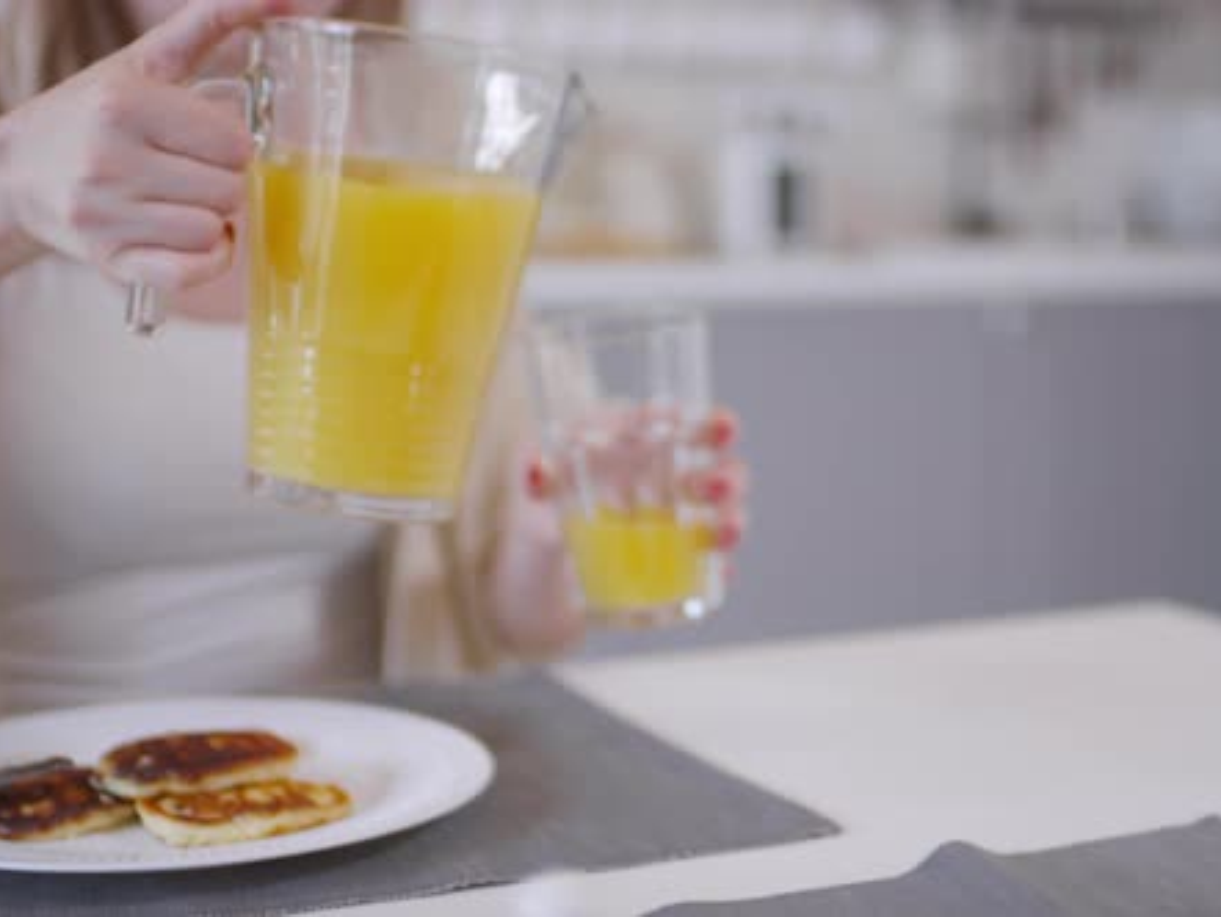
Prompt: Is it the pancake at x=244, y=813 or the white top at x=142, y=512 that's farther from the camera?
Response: Of the pancake at x=244, y=813 and the white top at x=142, y=512, the camera is farther from the white top.

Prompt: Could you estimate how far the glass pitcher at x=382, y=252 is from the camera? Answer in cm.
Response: The glass pitcher at x=382, y=252 has a depth from the camera of 121.7 cm.

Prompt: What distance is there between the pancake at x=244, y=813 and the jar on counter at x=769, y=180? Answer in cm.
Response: The 3D distance between the pancake at x=244, y=813 and the jar on counter at x=769, y=180 comes to 203.2 cm.

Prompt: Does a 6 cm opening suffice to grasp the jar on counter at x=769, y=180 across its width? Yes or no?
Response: no

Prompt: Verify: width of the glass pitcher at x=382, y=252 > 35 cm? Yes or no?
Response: no

